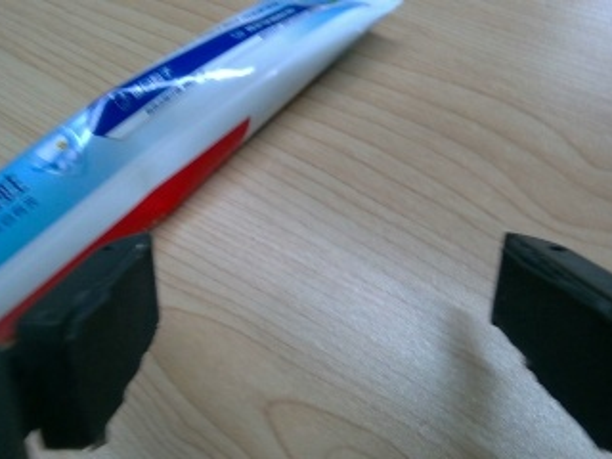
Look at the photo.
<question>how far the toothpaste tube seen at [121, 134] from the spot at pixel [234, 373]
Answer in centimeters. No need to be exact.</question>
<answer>About 8 centimetres, straight-line.</answer>
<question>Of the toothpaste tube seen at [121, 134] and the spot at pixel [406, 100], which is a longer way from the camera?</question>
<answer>The spot at pixel [406, 100] is more distant.</answer>
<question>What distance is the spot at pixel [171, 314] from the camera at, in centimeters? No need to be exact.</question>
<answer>The camera is 13 centimetres from the spot at pixel [171, 314].</answer>
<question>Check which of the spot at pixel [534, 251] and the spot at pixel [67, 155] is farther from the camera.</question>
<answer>The spot at pixel [67, 155] lies farther out.</answer>
